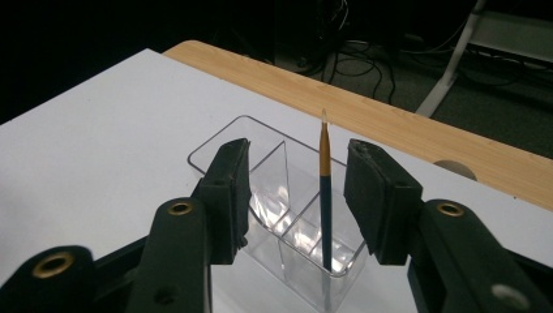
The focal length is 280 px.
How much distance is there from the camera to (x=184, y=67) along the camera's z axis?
0.48 meters

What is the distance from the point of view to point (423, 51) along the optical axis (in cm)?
176.7

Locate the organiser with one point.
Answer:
(261, 196)

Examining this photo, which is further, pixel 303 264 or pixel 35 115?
pixel 35 115

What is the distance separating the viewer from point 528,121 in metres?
1.34

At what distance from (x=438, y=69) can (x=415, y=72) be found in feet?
0.47

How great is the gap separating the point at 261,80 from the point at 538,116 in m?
1.57

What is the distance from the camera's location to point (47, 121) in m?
0.41

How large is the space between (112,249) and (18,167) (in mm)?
200

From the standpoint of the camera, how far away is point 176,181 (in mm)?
319

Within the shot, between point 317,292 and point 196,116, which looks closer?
point 317,292

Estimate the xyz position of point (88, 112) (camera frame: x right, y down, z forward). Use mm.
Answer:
(-279, -66, 418)

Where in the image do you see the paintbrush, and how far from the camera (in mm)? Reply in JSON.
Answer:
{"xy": [324, 196], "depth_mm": 186}

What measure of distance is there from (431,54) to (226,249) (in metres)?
2.04

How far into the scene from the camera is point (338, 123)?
1.290 feet

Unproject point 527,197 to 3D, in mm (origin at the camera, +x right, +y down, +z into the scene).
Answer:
(266, 42, 296)

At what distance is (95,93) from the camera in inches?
17.72

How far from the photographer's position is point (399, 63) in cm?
173.4
